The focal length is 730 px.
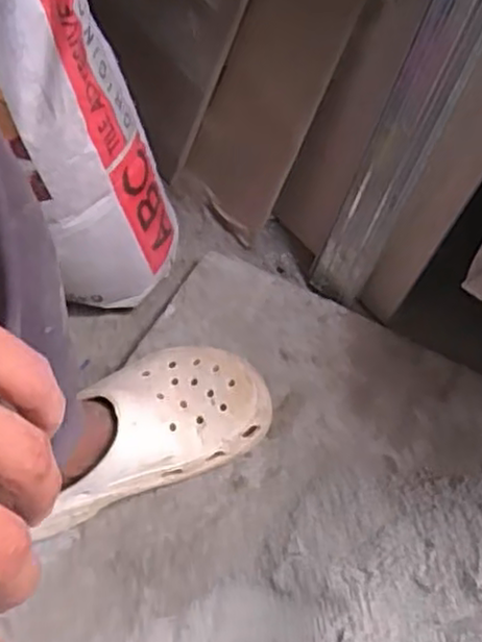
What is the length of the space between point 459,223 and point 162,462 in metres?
0.325

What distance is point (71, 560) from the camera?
64.0 cm

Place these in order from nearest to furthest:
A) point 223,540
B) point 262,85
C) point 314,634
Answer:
point 314,634, point 223,540, point 262,85

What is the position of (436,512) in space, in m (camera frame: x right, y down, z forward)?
(0.158, 0.153, 0.589)

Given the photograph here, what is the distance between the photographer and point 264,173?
0.736 m

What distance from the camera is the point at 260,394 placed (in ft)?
2.070

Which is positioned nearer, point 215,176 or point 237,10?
point 237,10

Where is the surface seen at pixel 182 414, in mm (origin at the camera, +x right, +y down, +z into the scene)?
(-48, 77, 626)

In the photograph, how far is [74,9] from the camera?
494 mm

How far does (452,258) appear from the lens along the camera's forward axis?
647 mm

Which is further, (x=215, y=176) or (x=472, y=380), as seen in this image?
(x=215, y=176)

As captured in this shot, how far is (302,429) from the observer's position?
2.166 ft

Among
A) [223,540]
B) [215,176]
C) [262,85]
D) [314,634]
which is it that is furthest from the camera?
[215,176]

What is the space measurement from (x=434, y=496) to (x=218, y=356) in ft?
0.709

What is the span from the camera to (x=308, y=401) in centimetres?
67.1

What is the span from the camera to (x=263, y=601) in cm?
59.1

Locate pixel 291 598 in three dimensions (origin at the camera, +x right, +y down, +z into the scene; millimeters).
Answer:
(40, 212, 581)

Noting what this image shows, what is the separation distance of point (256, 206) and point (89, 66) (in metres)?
0.264

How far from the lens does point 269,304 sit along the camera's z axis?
0.719 meters

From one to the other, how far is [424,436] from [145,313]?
0.983ft

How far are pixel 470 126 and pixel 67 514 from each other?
1.484 feet

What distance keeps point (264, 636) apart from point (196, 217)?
412 mm
